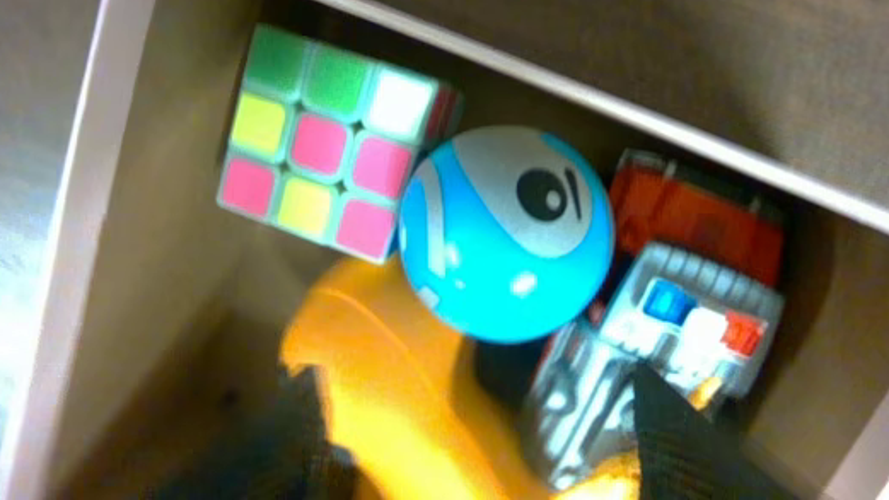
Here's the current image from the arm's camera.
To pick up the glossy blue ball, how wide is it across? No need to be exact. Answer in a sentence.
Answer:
To fit around the glossy blue ball, the fingers should spread 5 cm.
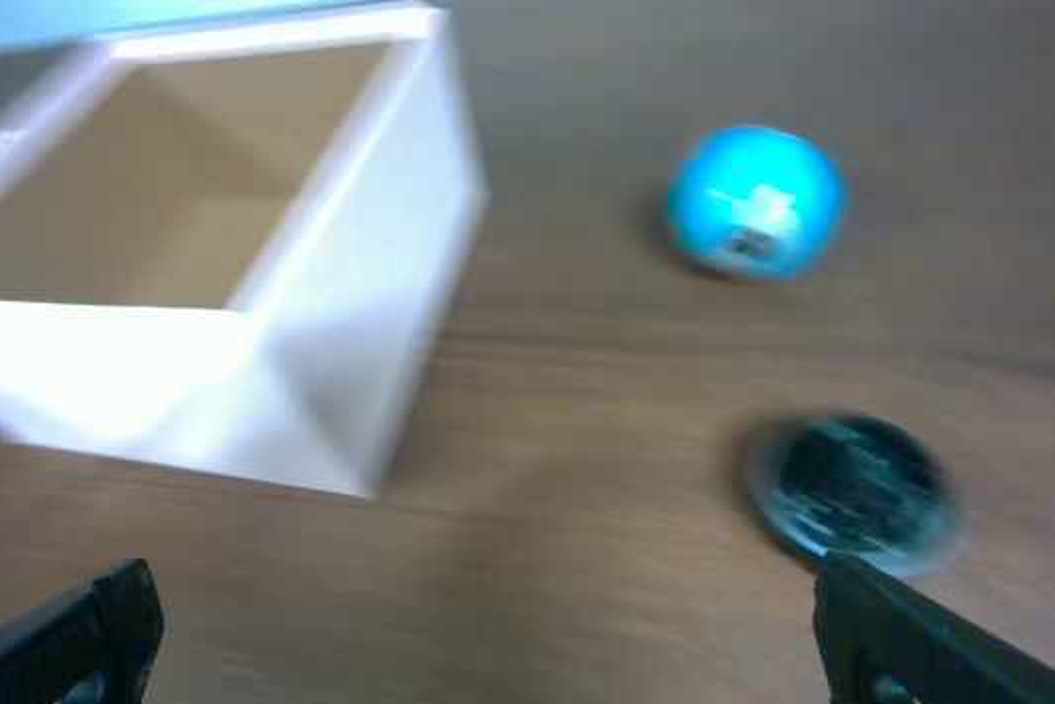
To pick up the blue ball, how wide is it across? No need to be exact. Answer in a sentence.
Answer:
To fit around the blue ball, the fingers should spread 6 cm.
